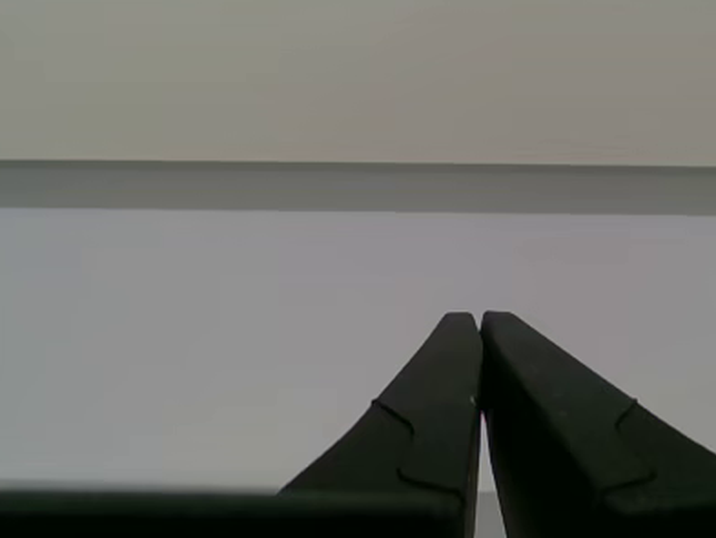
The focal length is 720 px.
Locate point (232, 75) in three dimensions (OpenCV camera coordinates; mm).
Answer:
(-76, -117, 432)

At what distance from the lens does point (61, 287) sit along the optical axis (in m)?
0.52

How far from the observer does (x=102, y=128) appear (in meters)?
0.45

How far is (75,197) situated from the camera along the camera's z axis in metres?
0.50

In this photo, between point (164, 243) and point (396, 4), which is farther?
point (164, 243)

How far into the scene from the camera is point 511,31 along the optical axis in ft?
1.34

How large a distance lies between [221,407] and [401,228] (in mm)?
190

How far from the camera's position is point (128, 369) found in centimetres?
53.5

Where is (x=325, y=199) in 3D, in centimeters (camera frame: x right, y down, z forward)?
(-2.2, -4.7, 48.8)

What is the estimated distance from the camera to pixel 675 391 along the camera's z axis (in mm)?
518

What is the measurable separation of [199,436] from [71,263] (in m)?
0.16

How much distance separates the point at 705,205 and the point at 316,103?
0.894ft

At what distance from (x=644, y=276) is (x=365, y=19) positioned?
26.0cm

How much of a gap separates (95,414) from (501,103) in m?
0.37

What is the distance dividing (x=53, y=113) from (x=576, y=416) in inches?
17.59

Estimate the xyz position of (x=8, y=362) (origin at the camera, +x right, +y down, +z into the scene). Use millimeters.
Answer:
(-252, 66, 538)

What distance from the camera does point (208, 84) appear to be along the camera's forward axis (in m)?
0.43

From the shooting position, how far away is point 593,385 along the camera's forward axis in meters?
0.08

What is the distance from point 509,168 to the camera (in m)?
0.47

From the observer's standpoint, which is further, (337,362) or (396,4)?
(337,362)
